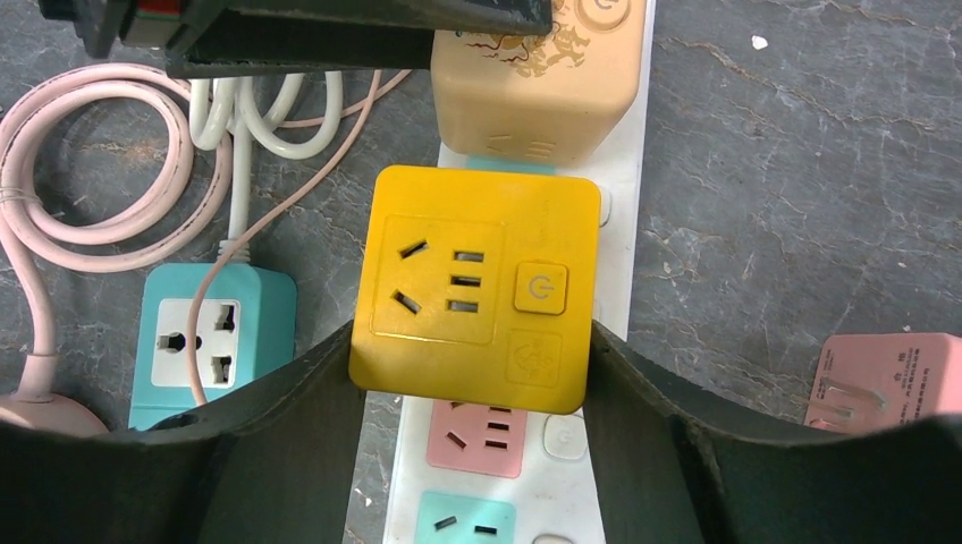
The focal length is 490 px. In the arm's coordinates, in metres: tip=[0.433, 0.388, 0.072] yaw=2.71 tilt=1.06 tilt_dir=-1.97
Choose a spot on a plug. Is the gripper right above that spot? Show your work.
Plug: pixel (472, 333)
Where the gripper would land: (473, 328)
Gap right in the image ≈ 0.002 m
Gap up in the image ≈ -0.004 m
Image right, in the arm's axes = (cos(yaw), sin(yaw)) = (cos(2.71), sin(2.71)) = (-0.908, 0.418)
Image up, in the arm's axes = (-sin(yaw), cos(yaw)) = (-0.418, -0.908)
Move = gap right × image right + gap up × image up = 0.002 × (-0.908, 0.418) + (-0.004) × (-0.418, -0.908) = (0.000, 0.004) m
Target = tip + move = (0.433, 0.388) + (0.000, 0.004) = (0.433, 0.392) m
Distance to move = √(0.000² + 0.004²) = 0.004 m
Lined up (within 0.02 m)? 0.004 < 0.02, so yes
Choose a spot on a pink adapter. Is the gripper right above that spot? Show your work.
Pink adapter: pixel (889, 374)
Where the gripper would land: (473, 328)
Gap right in the image ≈ 0.134 m
Gap up in the image ≈ -0.014 m
Image right, in the arm's axes = (cos(yaw), sin(yaw)) = (cos(2.71), sin(2.71)) = (-0.908, 0.418)
Image up, in the arm's axes = (-sin(yaw), cos(yaw)) = (-0.418, -0.908)
Move = gap right × image right + gap up × image up = 0.134 × (-0.908, 0.418) + (-0.014) × (-0.418, -0.908) = (-0.116, 0.069) m
Target = tip + move = (0.433, 0.388) + (-0.116, 0.069) = (0.317, 0.457) m
Distance to move = √((-0.116)² + 0.069²) = 0.135 m
Lined up (within 0.02 m)? 0.135 ≥ 0.02, so no
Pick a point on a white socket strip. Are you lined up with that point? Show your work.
White socket strip: pixel (553, 495)
Where the gripper would land: (473, 328)
Gap right in the image ≈ 0.027 m
Gap up in the image ≈ -0.056 m
Image right, in the arm's axes = (cos(yaw), sin(yaw)) = (cos(2.71), sin(2.71)) = (-0.908, 0.418)
Image up, in the arm's axes = (-sin(yaw), cos(yaw)) = (-0.418, -0.908)
Move = gap right × image right + gap up × image up = 0.027 × (-0.908, 0.418) + (-0.056) × (-0.418, -0.908) = (-0.001, 0.062) m
Target = tip + move = (0.433, 0.388) + (-0.001, 0.062) = (0.432, 0.450) m
Distance to move = √((-0.001)² + 0.062²) = 0.062 m
Lined up (within 0.02 m)? 0.062 ≥ 0.02, so no
